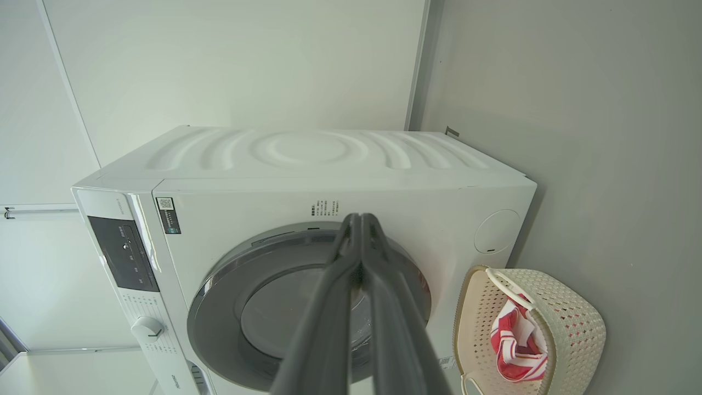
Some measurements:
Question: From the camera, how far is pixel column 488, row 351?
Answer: Approximately 57.0cm

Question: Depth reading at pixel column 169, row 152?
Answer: Approximately 52.1cm

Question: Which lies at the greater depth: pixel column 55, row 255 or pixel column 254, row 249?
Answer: Pixel column 55, row 255

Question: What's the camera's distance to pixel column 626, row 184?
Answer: Approximately 37.5cm

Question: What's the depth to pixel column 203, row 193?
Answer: Approximately 39.0cm

